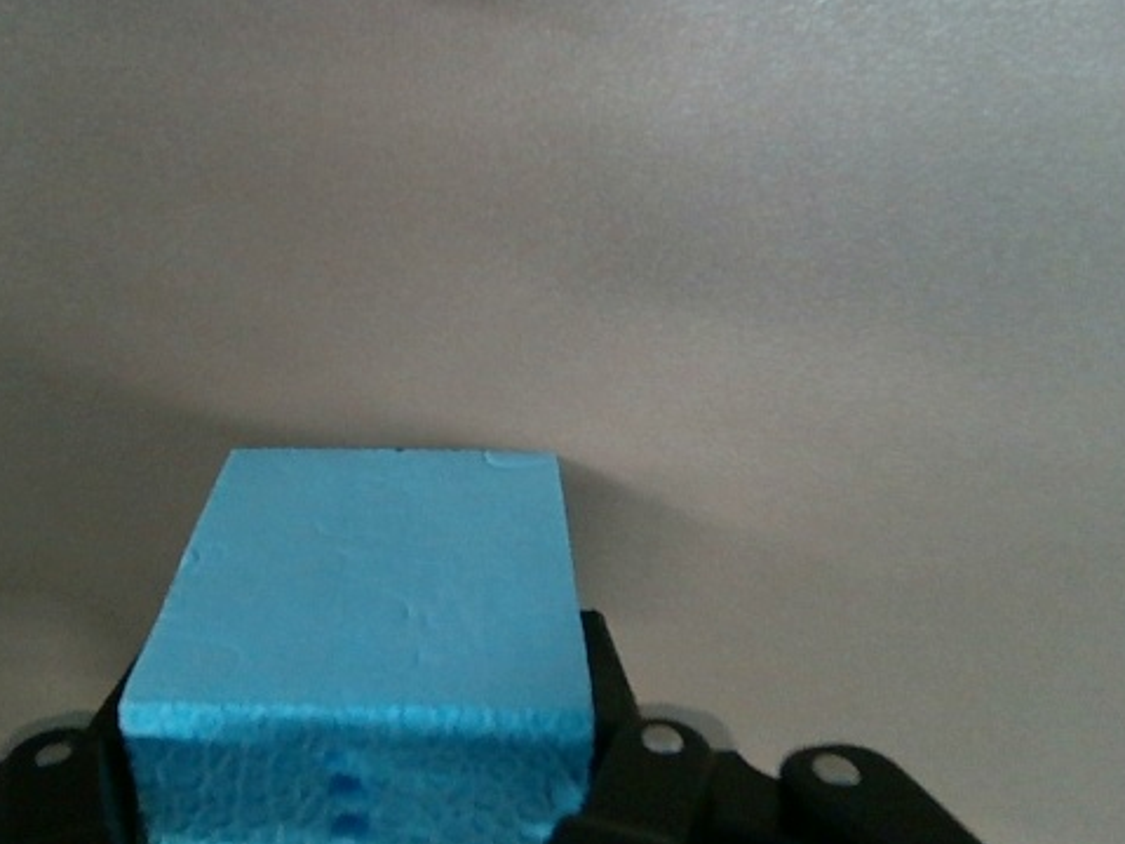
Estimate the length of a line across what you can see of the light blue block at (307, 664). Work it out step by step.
Physical size ~ 5.8 cm
Opposite edges: (137, 664), (585, 664)
Size in the image = 585 - 137 = 448 px
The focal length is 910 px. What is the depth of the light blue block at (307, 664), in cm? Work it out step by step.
Distance = focal length * physical size / size in the image = 910 * 5.8 / 448 = 11.8 cm
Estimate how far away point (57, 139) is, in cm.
14.3
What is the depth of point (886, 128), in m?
0.139
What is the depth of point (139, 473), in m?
0.167
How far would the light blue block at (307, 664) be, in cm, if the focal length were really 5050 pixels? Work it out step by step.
Distance = focal length * physical size / size in the image = 5050 * 5.8 / 448 = 65.4 cm
